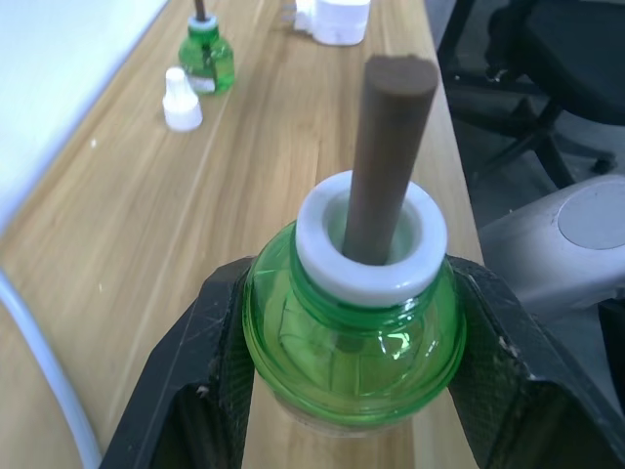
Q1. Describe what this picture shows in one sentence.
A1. A black gripper holds a green bottle with a white collar and a dark rod over a wood-grain surface, with a similar green bottle, a small white cap and a white device further back and part of a black chair to the right.

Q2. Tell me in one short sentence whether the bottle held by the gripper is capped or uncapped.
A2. The bottle in the gripper is uncapped, with a dark rod sticking out of its neck.

Q3. Depth to the spot at [58, 294], please. (in inches)
A3. 7.3

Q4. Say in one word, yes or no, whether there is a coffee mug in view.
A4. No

